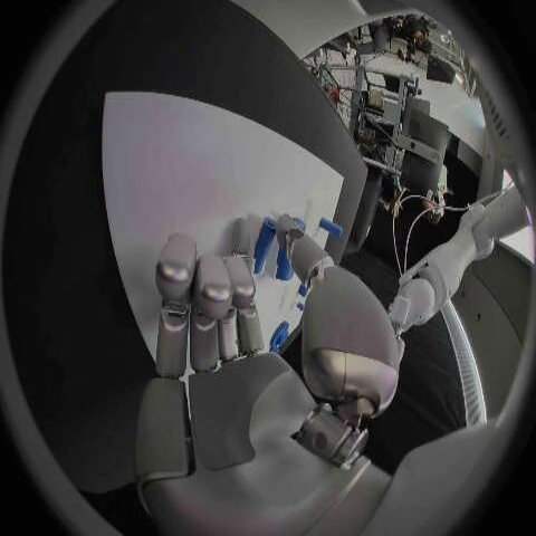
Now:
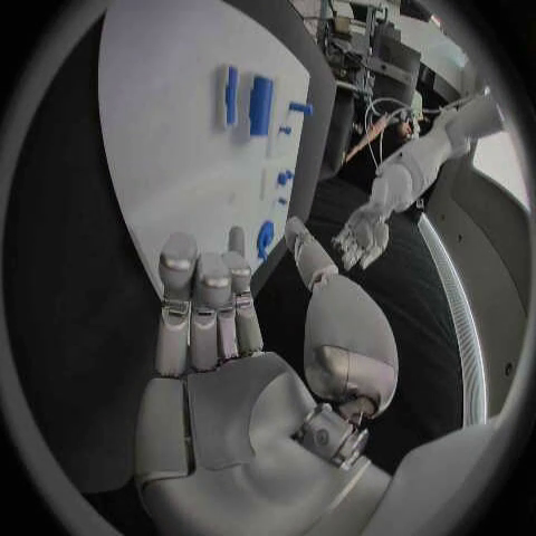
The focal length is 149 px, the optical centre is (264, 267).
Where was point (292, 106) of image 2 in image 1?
[322, 223]
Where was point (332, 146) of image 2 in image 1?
[358, 222]
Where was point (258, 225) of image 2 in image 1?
[274, 326]
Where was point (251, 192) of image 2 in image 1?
[271, 308]
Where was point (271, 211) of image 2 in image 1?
[289, 313]
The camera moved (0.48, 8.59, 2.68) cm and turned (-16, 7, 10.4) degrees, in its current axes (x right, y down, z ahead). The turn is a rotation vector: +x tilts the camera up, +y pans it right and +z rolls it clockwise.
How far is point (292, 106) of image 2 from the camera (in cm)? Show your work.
Match in image 1: (322, 223)
Lens distortion: too large to triangulate
Estimated depth: about 20.5 cm
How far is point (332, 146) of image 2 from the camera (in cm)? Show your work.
Match in image 1: (358, 222)
Lens distortion: too large to triangulate
Estimated depth: about 114.7 cm
